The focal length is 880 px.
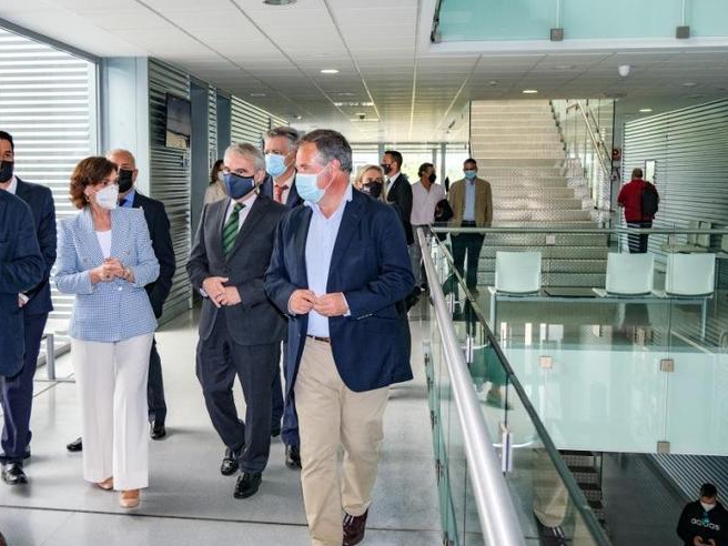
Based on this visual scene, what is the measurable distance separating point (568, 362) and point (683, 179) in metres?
11.0

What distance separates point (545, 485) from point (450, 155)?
116 feet

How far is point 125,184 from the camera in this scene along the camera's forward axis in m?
5.02

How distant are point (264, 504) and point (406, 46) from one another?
20.7ft

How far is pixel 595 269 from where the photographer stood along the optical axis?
10606 millimetres

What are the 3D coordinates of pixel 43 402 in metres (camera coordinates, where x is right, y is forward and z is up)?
(-2.34, 6.30, -0.94)

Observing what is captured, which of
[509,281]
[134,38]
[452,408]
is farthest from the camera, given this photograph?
[509,281]

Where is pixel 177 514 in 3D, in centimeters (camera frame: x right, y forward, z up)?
(-90, 418, -116)

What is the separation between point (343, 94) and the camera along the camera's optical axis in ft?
48.7

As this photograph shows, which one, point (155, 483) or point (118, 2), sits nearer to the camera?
point (155, 483)

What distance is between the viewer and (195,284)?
4.39m

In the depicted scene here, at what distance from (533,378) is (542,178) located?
742 centimetres

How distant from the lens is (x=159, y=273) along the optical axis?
4514 mm

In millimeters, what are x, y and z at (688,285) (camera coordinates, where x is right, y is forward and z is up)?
(3720, 10324, -146)

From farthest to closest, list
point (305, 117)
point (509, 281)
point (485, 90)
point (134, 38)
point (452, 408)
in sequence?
point (305, 117), point (485, 90), point (509, 281), point (134, 38), point (452, 408)

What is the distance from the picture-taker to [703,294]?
10294mm

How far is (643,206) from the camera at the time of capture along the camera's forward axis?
15.5 meters

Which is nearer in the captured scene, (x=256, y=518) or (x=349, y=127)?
(x=256, y=518)

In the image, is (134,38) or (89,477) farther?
(134,38)

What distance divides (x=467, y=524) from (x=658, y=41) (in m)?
8.80

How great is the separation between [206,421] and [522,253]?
18.2 ft

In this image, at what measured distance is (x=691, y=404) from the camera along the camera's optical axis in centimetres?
1080

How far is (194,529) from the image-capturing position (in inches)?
158
